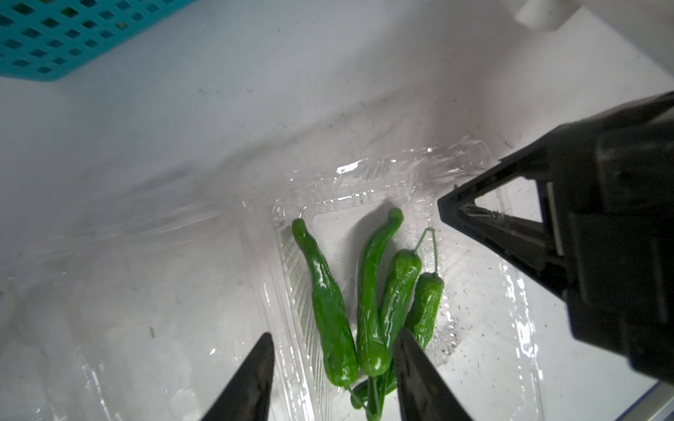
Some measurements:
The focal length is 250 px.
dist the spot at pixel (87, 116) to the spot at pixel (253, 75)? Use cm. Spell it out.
eleven centimetres
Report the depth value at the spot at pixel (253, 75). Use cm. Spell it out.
seventeen centimetres
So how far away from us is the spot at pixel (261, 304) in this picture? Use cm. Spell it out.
eighteen centimetres
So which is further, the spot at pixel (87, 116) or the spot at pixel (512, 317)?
the spot at pixel (512, 317)
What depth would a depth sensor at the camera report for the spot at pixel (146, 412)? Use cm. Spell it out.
eighteen centimetres
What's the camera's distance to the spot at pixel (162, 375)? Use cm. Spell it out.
seventeen centimetres
